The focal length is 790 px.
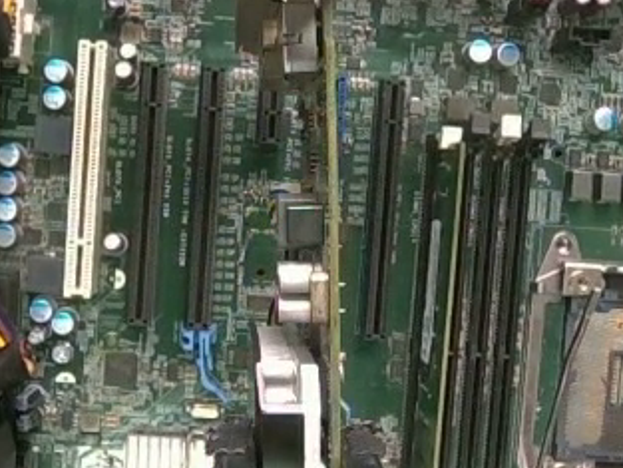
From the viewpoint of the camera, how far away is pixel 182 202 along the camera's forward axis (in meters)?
0.271

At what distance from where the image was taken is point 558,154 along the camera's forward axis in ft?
0.935

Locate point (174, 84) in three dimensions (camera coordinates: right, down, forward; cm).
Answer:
(-4.8, -5.2, 26.9)

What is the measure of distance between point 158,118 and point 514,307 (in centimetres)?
14.2

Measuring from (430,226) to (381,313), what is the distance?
0.035 m

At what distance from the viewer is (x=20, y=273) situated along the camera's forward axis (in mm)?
266

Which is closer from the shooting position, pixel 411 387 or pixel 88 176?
pixel 88 176

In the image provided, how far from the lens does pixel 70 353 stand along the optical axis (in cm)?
26.8

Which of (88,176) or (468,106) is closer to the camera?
(88,176)

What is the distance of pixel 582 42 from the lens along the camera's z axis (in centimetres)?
27.2

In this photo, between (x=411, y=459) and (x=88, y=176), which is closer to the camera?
(x=88, y=176)

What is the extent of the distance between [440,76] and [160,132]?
0.100 m

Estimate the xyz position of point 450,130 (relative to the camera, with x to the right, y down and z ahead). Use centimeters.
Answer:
(4.5, -3.4, 26.0)

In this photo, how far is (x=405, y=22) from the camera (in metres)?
0.276

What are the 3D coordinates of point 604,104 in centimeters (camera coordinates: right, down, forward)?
(10.4, -4.6, 28.6)

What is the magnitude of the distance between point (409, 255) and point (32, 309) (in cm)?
13.2

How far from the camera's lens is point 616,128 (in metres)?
0.286

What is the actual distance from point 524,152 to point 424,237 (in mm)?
44

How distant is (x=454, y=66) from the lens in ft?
0.916

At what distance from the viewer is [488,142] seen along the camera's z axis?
0.891 feet

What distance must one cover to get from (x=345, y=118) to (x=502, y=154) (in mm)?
55
